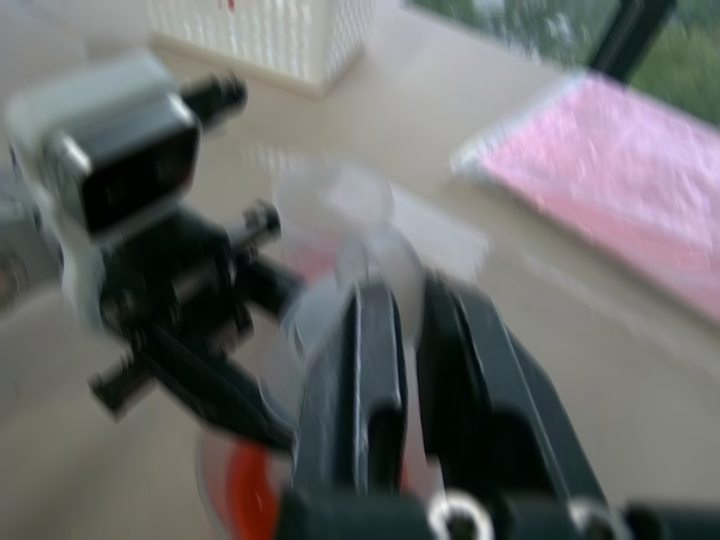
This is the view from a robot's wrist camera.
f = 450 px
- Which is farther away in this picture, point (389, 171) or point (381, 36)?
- point (381, 36)
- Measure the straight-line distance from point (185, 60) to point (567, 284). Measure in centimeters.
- approximately 44.5 centimeters
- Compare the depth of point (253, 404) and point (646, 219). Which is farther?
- point (646, 219)
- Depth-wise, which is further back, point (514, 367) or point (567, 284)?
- point (567, 284)
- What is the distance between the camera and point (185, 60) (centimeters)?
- approximately 47.7 centimeters
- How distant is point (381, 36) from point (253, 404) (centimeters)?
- approximately 54.8 centimeters
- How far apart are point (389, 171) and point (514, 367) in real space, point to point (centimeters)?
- approximately 35.0 centimeters
